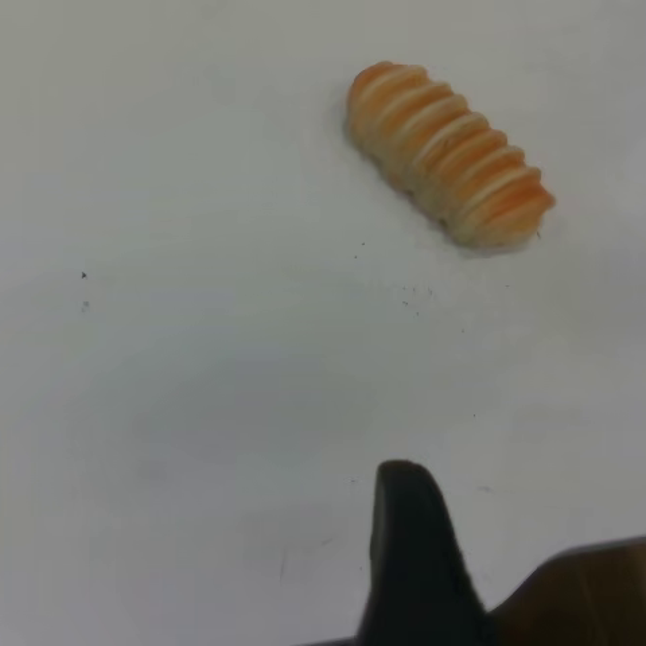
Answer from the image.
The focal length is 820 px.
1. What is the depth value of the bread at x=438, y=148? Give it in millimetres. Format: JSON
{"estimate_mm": 477}
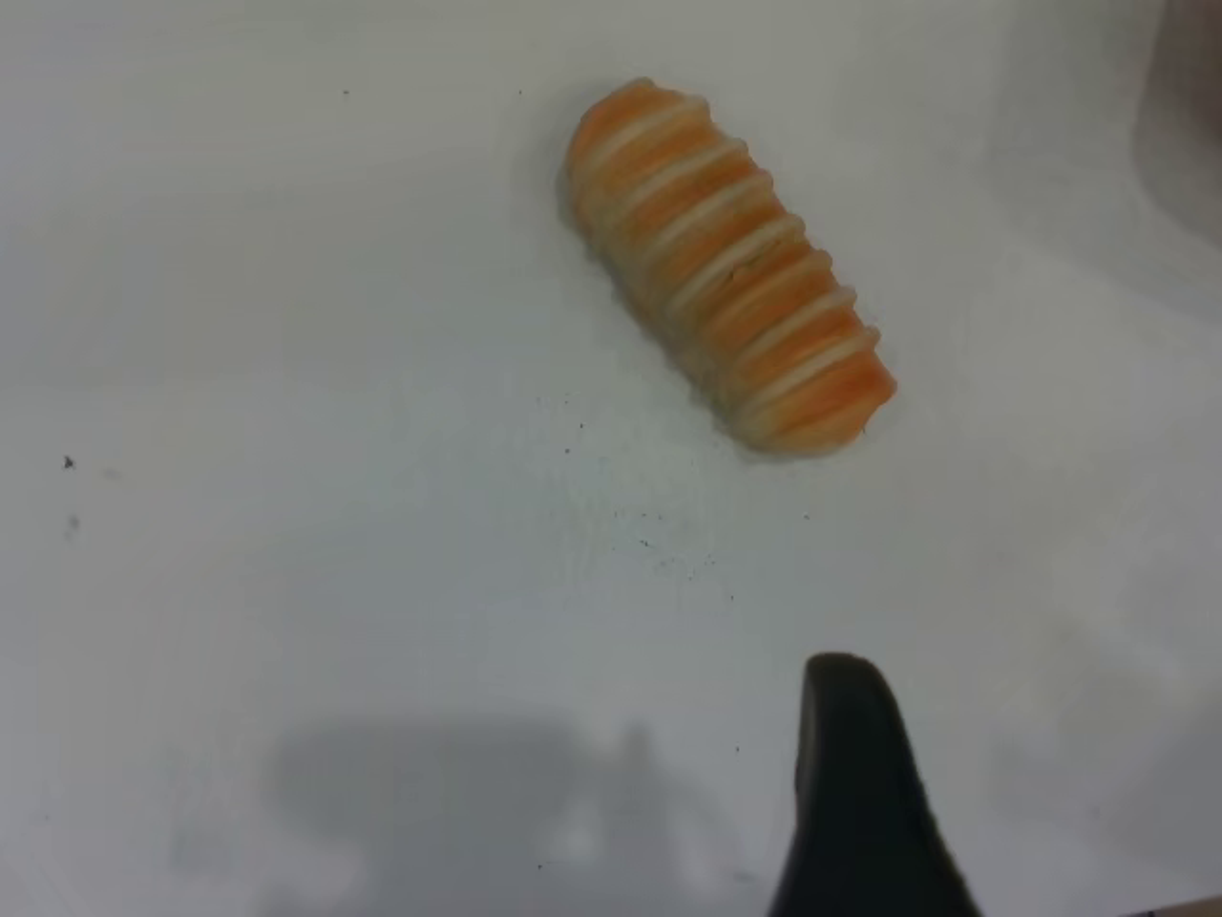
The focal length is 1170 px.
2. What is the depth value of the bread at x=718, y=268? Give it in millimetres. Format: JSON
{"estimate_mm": 388}
